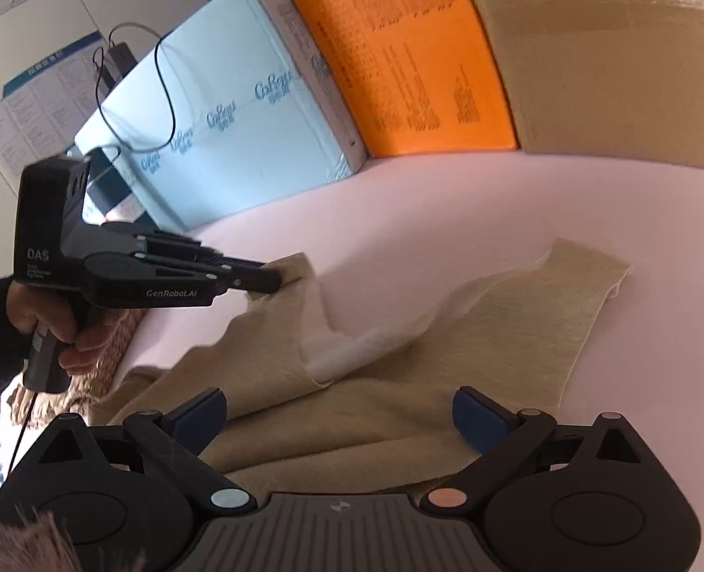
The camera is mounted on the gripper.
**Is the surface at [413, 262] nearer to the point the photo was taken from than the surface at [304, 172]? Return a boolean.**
true

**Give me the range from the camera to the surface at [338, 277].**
29.0 cm

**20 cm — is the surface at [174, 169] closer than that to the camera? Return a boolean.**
false

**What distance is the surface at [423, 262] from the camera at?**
25.8 cm

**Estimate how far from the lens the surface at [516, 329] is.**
17.4 cm

